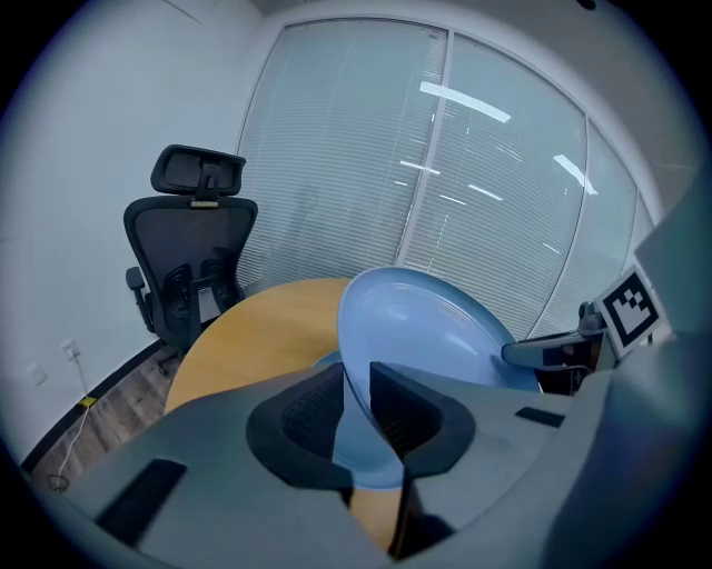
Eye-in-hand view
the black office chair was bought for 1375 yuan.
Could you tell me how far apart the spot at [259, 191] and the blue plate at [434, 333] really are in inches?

44.6 inches

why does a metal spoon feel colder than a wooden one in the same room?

metal conducts heat away from your hand faster than wood does, so it feels colder.

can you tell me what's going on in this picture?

a gripper with dark fingertips is holding a blue plate over a round wooden table, with a black mesh office chair and glass panels with blinds in the background.

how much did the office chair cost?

the office chair cost 1375 yuan.

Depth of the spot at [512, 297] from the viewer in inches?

33.4 inches

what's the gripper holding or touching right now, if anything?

it's gripping a tilted blue plate between its fingers.

